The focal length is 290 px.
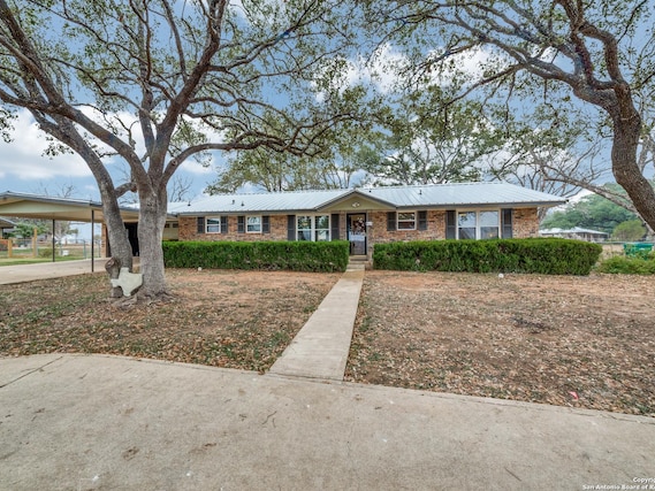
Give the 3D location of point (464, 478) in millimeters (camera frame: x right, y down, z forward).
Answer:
(838, 1441, 1839)

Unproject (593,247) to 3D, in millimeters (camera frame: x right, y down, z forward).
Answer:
(9404, 73, 10828)

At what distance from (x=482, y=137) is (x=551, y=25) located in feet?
57.6

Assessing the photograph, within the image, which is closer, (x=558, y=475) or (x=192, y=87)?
(x=558, y=475)

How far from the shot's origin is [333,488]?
1.73m

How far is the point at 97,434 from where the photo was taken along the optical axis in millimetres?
2127

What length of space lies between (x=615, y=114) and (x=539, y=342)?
3.66 metres

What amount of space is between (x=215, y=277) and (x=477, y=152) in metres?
22.3

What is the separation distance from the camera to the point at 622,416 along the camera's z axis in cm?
255

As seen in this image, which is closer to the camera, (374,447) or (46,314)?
(374,447)

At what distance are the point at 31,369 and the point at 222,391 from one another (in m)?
2.36

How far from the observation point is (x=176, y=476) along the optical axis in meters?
1.77

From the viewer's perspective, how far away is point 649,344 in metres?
4.33

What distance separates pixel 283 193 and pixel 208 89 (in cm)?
1060

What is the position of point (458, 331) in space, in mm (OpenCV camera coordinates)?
(2078, 1376, 4755)

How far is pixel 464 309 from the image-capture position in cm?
607

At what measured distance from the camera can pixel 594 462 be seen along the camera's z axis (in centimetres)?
202

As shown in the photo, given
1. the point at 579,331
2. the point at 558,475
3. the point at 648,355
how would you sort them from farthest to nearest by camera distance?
the point at 579,331, the point at 648,355, the point at 558,475

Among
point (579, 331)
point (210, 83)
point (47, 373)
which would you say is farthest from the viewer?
point (210, 83)

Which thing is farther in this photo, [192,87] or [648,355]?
[192,87]

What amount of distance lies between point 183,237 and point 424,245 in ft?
45.8

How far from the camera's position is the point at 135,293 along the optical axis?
6.17 metres

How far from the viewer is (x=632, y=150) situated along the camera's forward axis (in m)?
4.52
